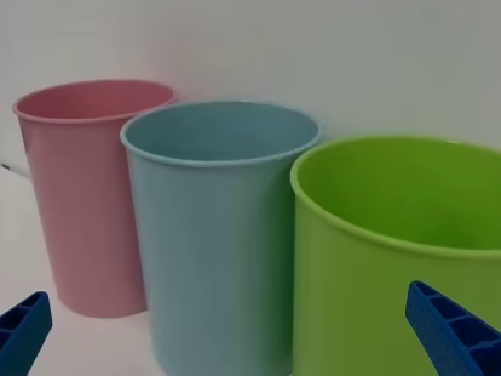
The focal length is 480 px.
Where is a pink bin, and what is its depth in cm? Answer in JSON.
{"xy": [76, 158], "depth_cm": 42.7}
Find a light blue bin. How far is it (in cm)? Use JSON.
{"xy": [213, 206], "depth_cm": 33.5}
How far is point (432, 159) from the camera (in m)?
0.34
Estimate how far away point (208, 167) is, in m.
0.32
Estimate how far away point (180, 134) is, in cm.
45.3
